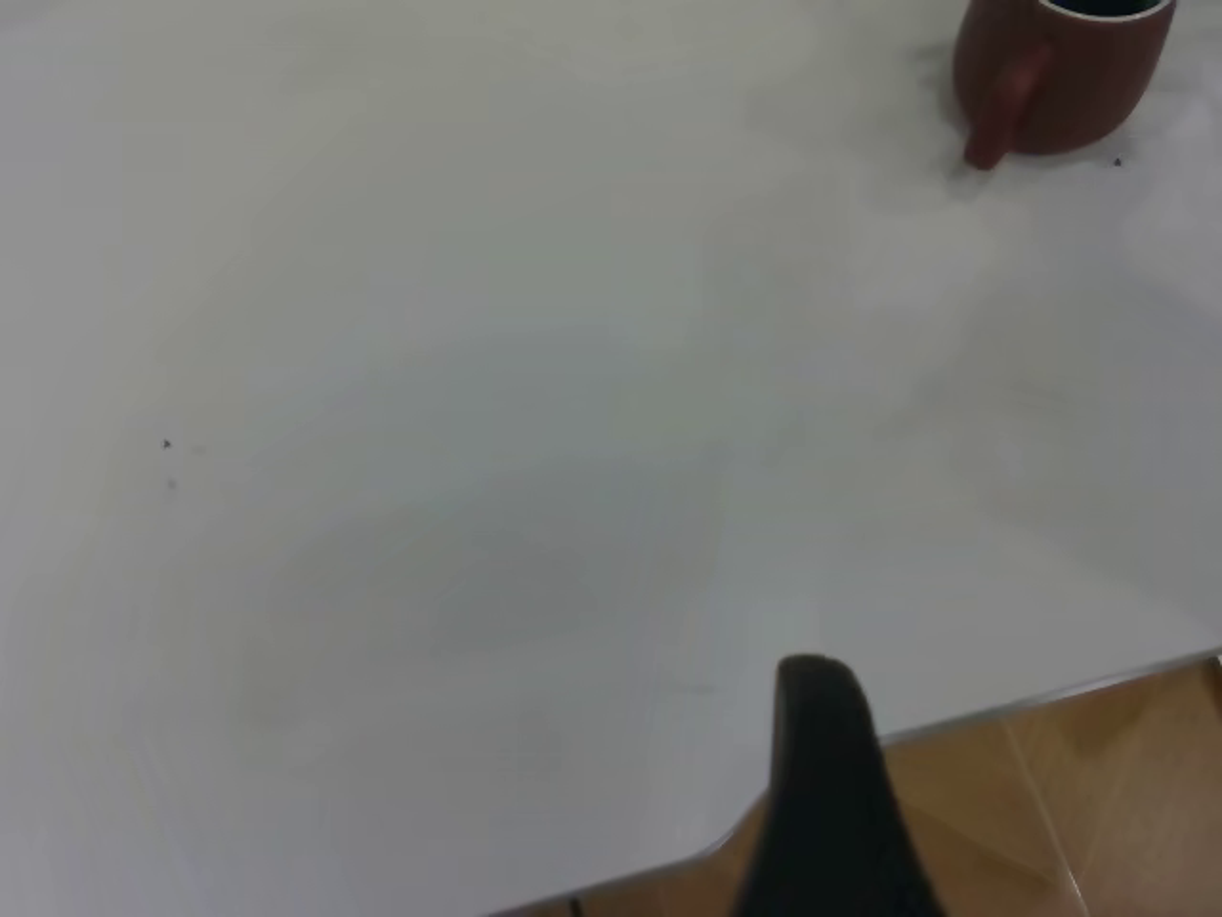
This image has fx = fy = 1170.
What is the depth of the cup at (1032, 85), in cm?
53.9
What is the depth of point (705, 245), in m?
0.582
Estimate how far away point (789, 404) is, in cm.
54.2
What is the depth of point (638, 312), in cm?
56.6
